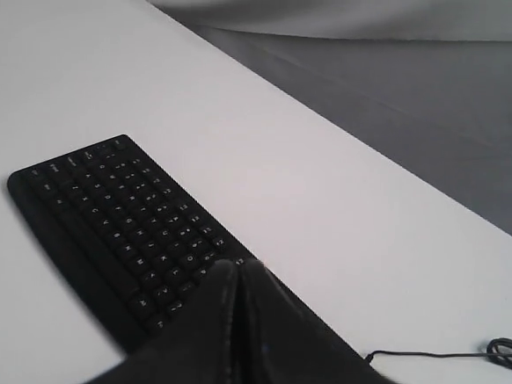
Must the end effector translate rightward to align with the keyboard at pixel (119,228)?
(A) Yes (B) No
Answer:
B
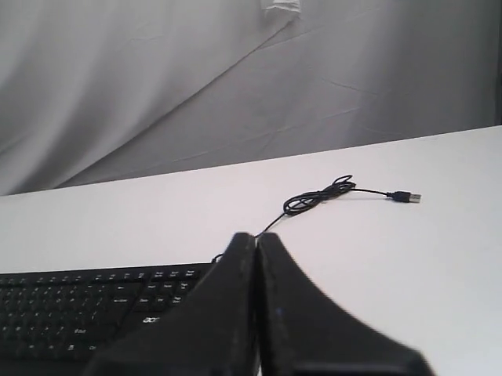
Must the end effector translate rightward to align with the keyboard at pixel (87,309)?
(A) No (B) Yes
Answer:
A
